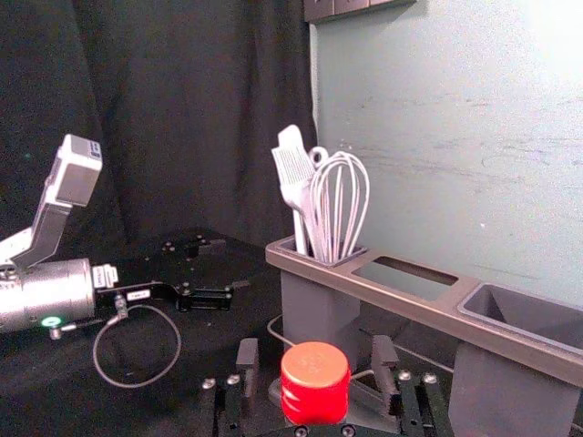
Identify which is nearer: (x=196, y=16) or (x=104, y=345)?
(x=104, y=345)

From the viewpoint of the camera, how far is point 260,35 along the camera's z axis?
812 millimetres

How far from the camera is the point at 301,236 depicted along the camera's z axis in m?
0.312

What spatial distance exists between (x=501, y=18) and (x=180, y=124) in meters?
0.643

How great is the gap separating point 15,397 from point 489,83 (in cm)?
83.4

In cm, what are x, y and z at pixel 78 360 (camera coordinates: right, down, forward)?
(-24.7, 16.4, 41.3)

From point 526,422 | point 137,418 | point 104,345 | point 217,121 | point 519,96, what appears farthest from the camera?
point 217,121

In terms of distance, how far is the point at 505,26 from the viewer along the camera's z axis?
2.025 ft

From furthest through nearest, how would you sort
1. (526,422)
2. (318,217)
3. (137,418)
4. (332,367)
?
(137,418) → (318,217) → (526,422) → (332,367)

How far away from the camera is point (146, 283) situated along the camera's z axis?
1.143ft

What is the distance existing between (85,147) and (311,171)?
17.5cm

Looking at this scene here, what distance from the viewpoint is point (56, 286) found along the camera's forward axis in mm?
305

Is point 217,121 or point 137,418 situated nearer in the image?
point 137,418

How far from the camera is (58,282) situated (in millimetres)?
307

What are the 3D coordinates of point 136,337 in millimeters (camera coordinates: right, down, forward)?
(-195, 149, 448)

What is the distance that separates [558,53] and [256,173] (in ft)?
2.083

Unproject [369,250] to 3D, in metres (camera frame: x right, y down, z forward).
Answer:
(0.064, 0.026, 0.295)

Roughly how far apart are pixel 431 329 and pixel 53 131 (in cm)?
69.7

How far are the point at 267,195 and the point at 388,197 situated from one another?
30.4 centimetres

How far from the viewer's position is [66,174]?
255 millimetres

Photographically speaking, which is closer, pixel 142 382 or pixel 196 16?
pixel 142 382

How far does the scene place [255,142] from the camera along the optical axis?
0.879 metres

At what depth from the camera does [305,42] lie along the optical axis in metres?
0.849
